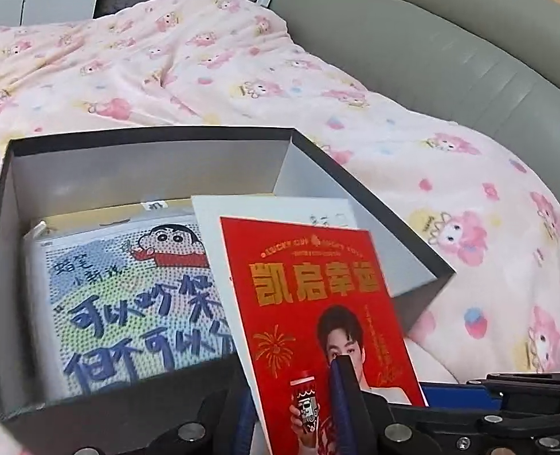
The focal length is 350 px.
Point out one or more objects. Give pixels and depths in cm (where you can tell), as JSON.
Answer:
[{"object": "pink bedspread", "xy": [121, 75], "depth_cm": 57.9}, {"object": "red card", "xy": [320, 336], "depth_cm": 12.5}, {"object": "cartoon-printed pack", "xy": [132, 313], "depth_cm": 21.6}, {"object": "white card", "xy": [270, 213]}, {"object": "black box", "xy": [6, 269], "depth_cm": 16.8}]

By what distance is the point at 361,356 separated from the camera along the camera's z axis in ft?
0.44

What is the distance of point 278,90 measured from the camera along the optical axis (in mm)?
612

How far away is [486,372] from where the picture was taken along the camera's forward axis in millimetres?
282

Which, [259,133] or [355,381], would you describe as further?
[259,133]

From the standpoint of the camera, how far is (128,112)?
0.49 metres

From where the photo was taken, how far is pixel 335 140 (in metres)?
0.52

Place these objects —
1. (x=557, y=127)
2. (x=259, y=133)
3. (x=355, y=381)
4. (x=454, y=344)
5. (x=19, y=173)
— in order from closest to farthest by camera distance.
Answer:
(x=355, y=381)
(x=19, y=173)
(x=454, y=344)
(x=259, y=133)
(x=557, y=127)

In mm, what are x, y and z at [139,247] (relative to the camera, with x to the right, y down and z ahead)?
(-111, 14, 262)

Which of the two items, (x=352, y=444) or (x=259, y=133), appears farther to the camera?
(x=259, y=133)

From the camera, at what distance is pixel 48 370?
16.5 cm

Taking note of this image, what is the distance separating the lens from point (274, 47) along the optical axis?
2.636ft

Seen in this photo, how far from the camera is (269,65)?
69.8 cm

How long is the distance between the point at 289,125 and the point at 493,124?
17.95 inches

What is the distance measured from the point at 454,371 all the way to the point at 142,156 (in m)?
0.36

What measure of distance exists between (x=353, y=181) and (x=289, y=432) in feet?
0.86

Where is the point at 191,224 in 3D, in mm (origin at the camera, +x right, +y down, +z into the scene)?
(-77, -3, 302)

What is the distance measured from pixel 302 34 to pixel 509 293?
3.303 feet
